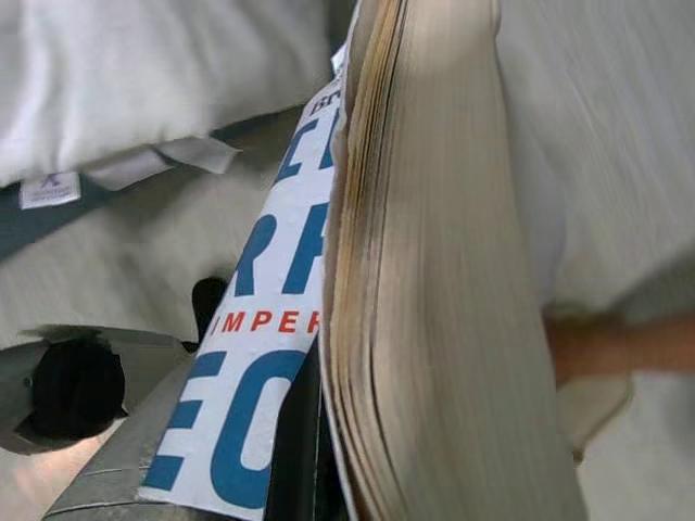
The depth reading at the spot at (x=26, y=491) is 29.9 inches.
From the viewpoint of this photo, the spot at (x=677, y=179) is 23.0 inches away.
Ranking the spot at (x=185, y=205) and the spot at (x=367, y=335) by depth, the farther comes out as the spot at (x=185, y=205).
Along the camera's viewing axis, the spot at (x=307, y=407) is 2.9 inches out.
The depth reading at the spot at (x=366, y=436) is 2.6 inches.
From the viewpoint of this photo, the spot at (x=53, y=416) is 14.0 inches away.
